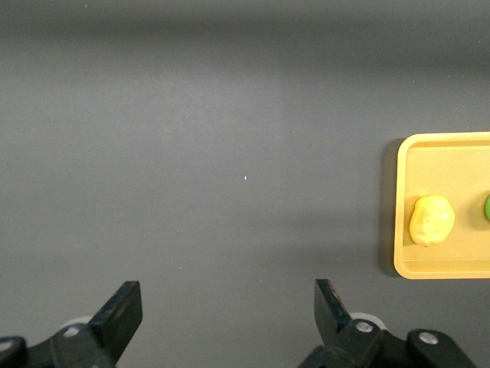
Which half, top or bottom, does the potato occupy after the frame is given a three-quarter turn anticlockwise?
bottom

To group a napkin with the tray seen at [436, 156], which side of the photo, left or right, should it be placed on?
right

